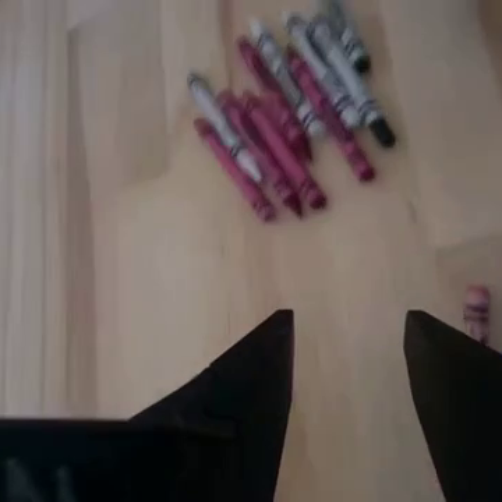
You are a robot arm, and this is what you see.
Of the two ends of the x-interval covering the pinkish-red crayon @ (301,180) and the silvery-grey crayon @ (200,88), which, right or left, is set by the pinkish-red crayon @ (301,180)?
Right
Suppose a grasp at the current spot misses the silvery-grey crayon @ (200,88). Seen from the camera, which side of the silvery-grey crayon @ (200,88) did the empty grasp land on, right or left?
Right
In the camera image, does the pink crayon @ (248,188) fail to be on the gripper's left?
No
